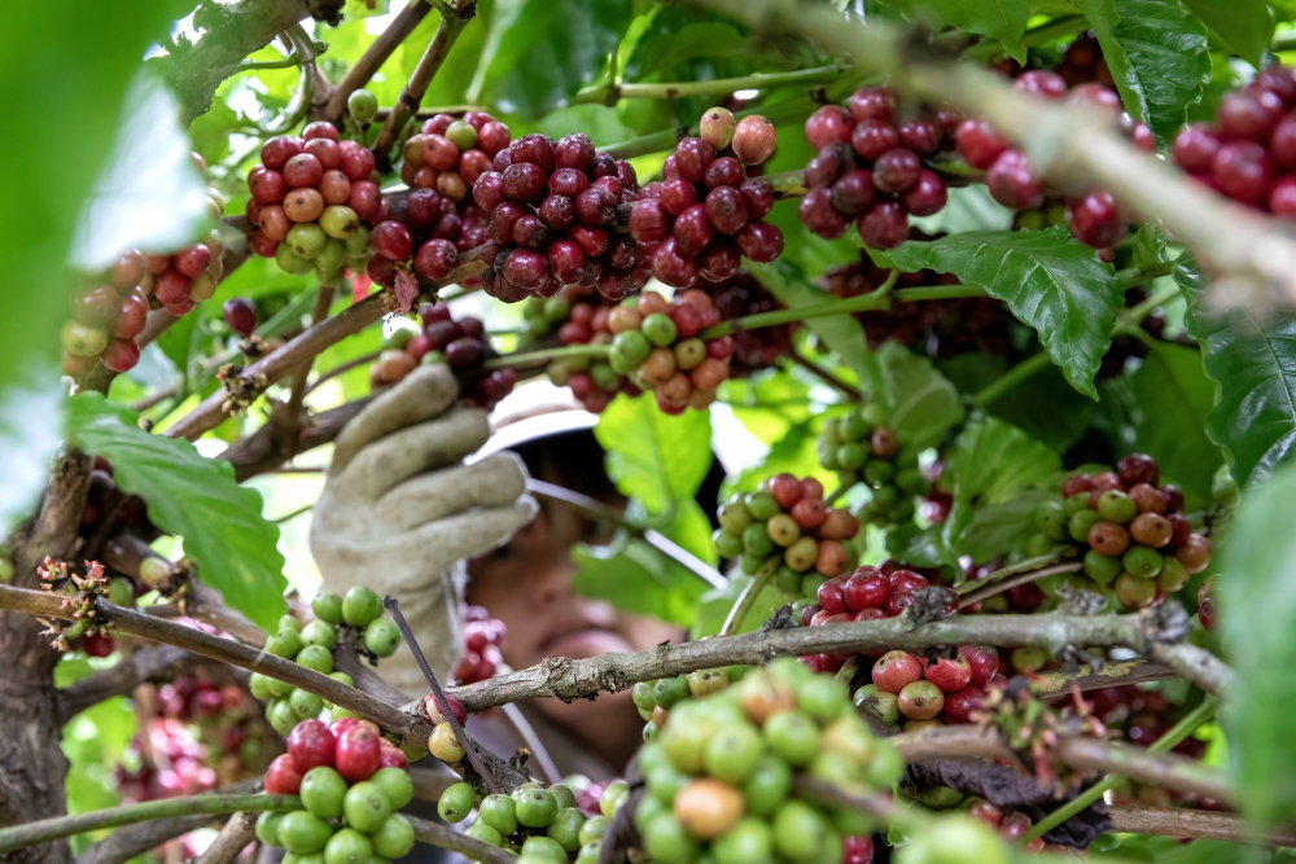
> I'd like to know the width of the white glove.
11.6 centimeters
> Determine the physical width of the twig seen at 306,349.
1.2 centimeters
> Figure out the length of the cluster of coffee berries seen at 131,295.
8.7 centimeters
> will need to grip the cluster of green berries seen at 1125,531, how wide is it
7.7 centimeters
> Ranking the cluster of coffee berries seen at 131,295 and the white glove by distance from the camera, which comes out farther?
The white glove
